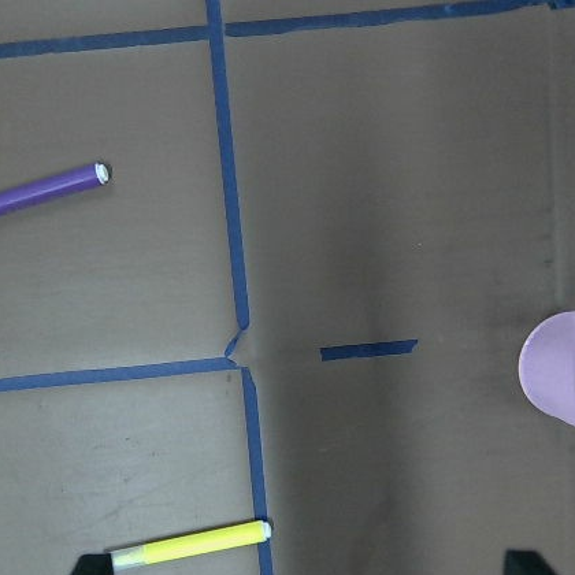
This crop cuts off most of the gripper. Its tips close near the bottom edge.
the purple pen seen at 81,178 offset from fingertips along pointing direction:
0.310m.
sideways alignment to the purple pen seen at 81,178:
0.142m left.
